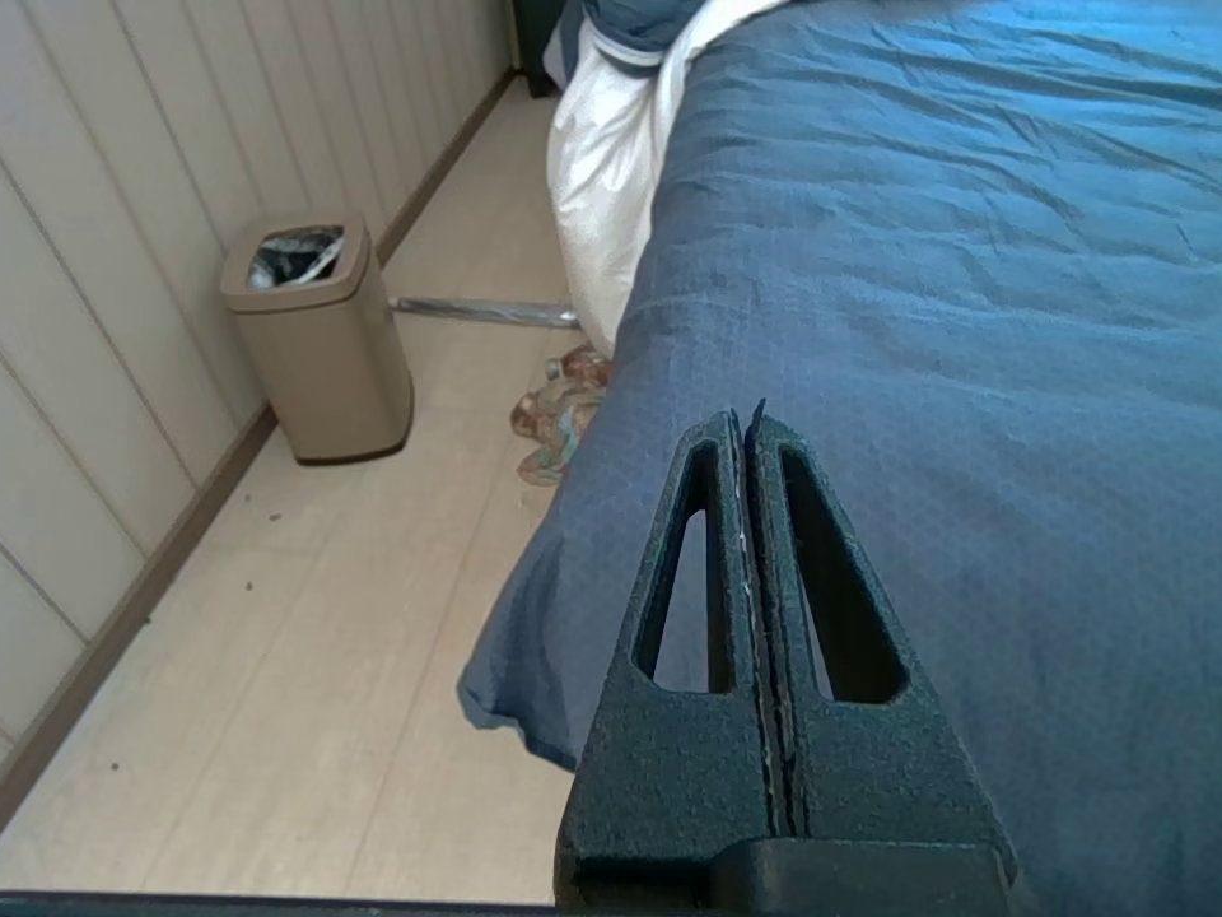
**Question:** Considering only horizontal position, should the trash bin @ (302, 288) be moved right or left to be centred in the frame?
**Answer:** right

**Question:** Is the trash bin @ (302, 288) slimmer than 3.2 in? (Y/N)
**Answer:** N

